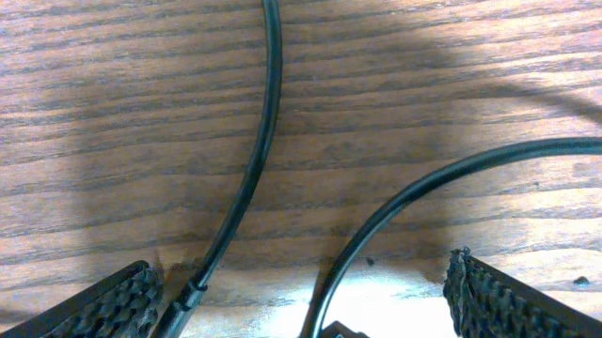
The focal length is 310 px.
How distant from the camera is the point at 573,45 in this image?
0.097m

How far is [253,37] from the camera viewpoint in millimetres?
93

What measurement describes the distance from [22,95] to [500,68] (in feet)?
0.491

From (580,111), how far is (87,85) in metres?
0.158

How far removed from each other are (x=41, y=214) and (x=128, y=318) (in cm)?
4.7

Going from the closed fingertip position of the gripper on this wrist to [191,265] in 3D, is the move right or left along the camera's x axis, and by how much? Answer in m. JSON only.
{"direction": "left", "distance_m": 0.036}

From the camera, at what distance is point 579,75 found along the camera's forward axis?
0.322ft

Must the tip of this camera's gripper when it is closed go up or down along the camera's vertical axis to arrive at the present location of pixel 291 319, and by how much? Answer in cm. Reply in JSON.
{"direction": "down", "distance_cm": 1.7}

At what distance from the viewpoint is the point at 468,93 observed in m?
0.098

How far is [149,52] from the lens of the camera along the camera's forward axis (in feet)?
0.304

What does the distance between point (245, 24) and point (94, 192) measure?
71 mm

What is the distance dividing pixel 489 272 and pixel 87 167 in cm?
12.3

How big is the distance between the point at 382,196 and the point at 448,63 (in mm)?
47

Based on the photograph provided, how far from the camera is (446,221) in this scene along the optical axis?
10.2 centimetres

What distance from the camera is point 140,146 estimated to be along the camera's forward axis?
95mm

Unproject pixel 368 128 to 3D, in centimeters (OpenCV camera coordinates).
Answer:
(2.1, -1.3, 9.8)

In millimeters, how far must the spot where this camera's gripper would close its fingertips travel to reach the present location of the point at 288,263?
8

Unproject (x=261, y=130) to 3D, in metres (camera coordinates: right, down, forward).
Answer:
(-0.013, -0.012, 0.096)

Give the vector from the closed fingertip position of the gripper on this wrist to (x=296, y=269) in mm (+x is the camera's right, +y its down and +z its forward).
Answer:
(-1, 0, 6)

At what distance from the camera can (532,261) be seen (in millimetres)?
104

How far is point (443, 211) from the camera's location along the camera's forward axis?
0.333 ft

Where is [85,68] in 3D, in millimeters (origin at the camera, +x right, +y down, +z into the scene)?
(-67, -31, 92)
